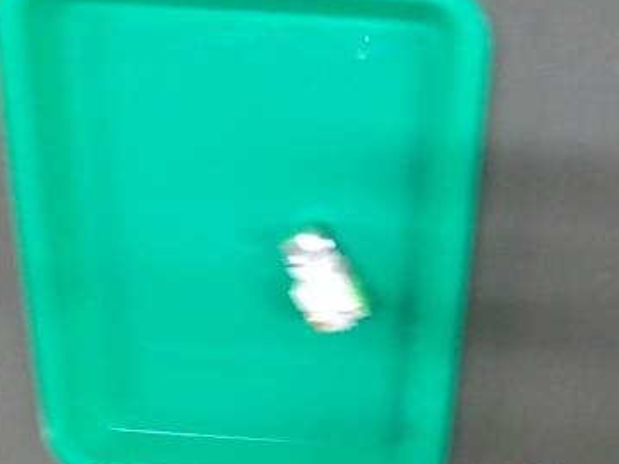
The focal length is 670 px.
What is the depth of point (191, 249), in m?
0.421
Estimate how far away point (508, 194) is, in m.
0.405
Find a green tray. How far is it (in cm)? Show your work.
Position in the image: (203, 110)
Edges: (14, 212), (471, 241)
Size in pixels = √((471 - 14)² + (241 - 212)²) = 458 px
Physical size ≈ 26.8 cm
Distance from the camera = focal length × physical size / size in pixels = 670 × 26.8 / 458 = 39.2 cm
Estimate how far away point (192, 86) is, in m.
0.387
